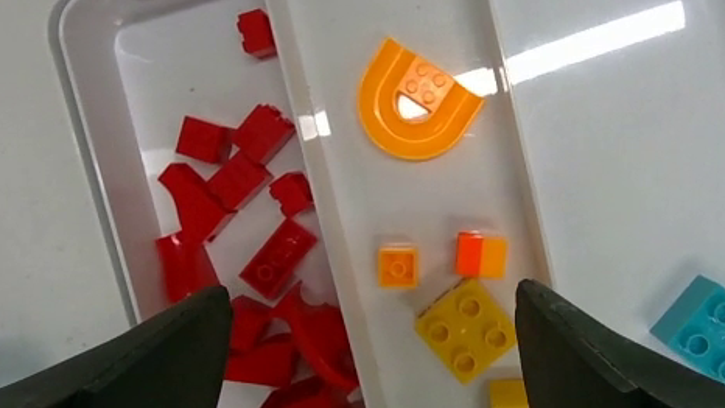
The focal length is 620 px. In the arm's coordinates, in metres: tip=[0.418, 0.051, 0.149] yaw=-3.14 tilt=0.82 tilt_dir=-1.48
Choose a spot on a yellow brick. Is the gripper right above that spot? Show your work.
Yellow brick: pixel (464, 327)
Spot straight below the gripper: (406, 249)
Gap right in the image ≈ 0.023 m
Gap up in the image ≈ -0.030 m
Image right, in the arm's axes = (cos(yaw), sin(yaw)) = (cos(-3.14), sin(-3.14)) = (-1.000, -0.002)
Image up, in the arm's axes = (-sin(yaw), cos(yaw)) = (0.002, -1.000)
Move = gap right * image right + gap up * image up = 0.023 * (-1.000, -0.002) + (-0.030) * (0.002, -1.000) = (-0.023, 0.030) m
Goal = tip + move = (0.418, 0.051) + (-0.023, 0.030) = (0.395, 0.081) m
Distance to move = sqrt((-0.023)^2 + 0.030^2) = 0.038 m
Lined up (within 0.02 m)? 0.038 >= 0.02, so no
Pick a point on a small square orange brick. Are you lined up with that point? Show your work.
Small square orange brick: pixel (395, 259)
Spot straight below the gripper: (406, 249)
Gap right in the image ≈ -0.005 m
Gap up in the image ≈ -0.004 m
Image right, in the arm's axes = (cos(yaw), sin(yaw)) = (cos(-3.14), sin(-3.14)) = (-1.000, -0.002)
Image up, in the arm's axes = (-sin(yaw), cos(yaw)) = (0.002, -1.000)
Move = gap right * image right + gap up * image up = -0.005 * (-1.000, -0.002) + (-0.004) * (0.002, -1.000) = (0.005, 0.004) m
Goal = tip + move = (0.418, 0.051) + (0.005, 0.004) = (0.423, 0.055) m
Distance to move = sqrt(0.005^2 + 0.004^2) = 0.006 m
Lined up (within 0.02 m)? 0.006 < 0.02, so yes
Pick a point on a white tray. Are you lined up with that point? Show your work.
White tray: pixel (641, 150)
Spot straight below the gripper: (406, 249)
Gap right in the image ≈ 0.096 m
Gap up in the image ≈ 0.040 m
Image right, in the arm's axes = (cos(yaw), sin(yaw)) = (cos(-3.14), sin(-3.14)) = (-1.000, -0.002)
Image up, in the arm's axes = (-sin(yaw), cos(yaw)) = (0.002, -1.000)
Move = gap right * image right + gap up * image up = 0.096 * (-1.000, -0.002) + 0.040 * (0.002, -1.000) = (-0.096, -0.040) m
Goal = tip + move = (0.418, 0.051) + (-0.096, -0.040) = (0.322, 0.011) m
Distance to move = sqrt((-0.096)^2 + (-0.040)^2) = 0.104 m
Lined up (within 0.02 m)? 0.104 >= 0.02, so no
